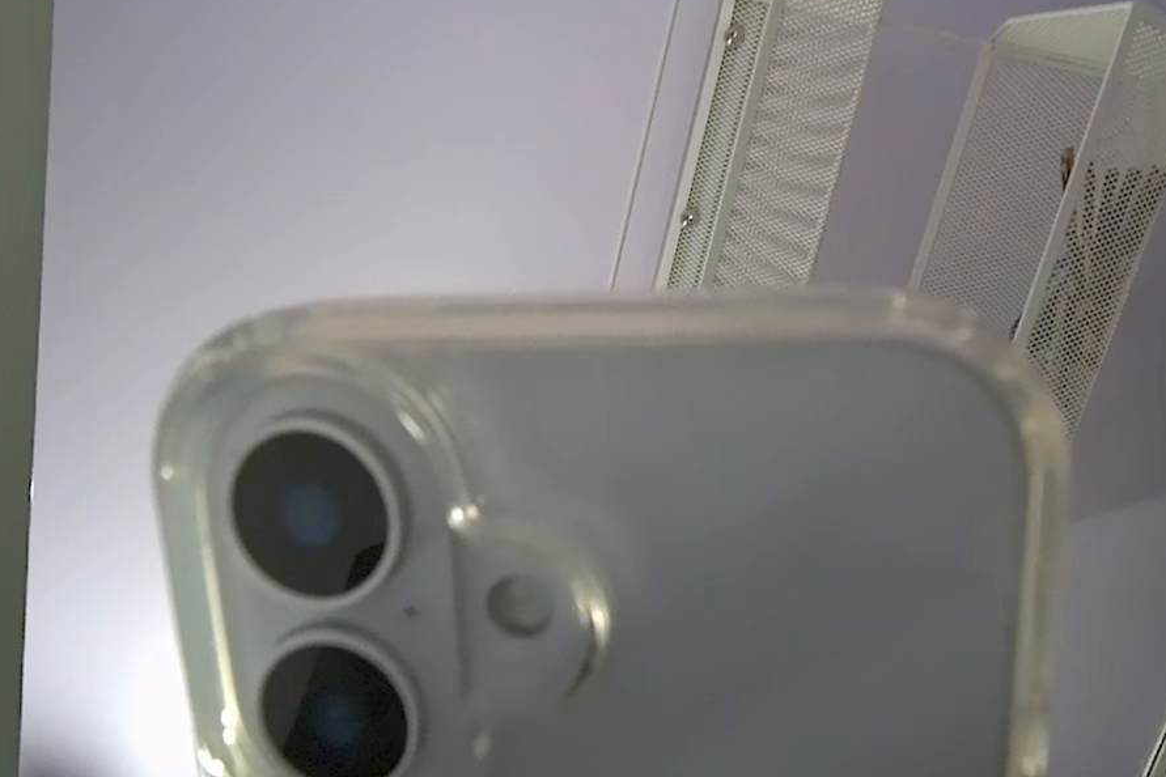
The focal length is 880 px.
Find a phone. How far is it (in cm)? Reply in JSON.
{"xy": [467, 710], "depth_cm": 8.1}
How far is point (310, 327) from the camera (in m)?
0.076
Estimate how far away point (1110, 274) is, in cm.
48.6
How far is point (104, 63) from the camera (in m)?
0.719
